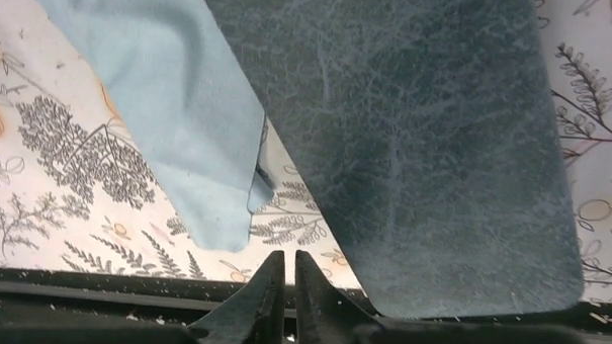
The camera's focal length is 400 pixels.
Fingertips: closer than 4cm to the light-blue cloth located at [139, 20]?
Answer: No
